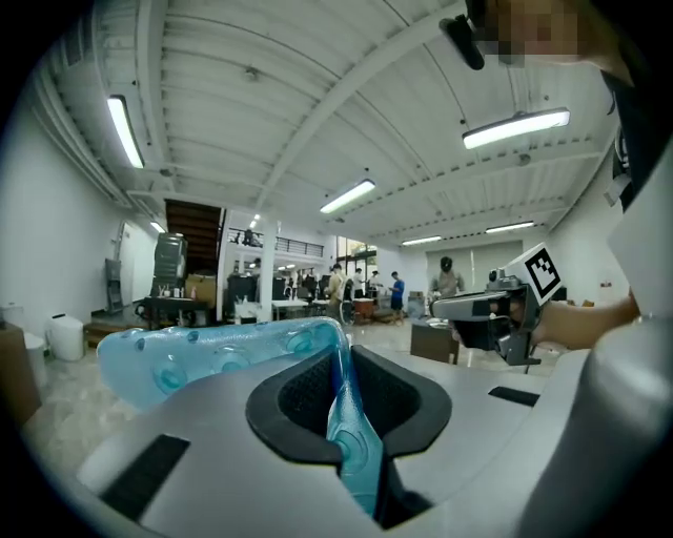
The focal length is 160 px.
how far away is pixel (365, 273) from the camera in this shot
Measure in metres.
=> In camera coordinates, pixel (365, 273) has a depth of 5.86 meters.
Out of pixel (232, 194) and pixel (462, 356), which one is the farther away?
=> Between pixel (232, 194) and pixel (462, 356), the greater distance from the camera belongs to pixel (232, 194).
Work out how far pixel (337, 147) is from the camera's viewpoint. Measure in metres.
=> The distance from the camera to pixel (337, 147) is 1.75 meters.
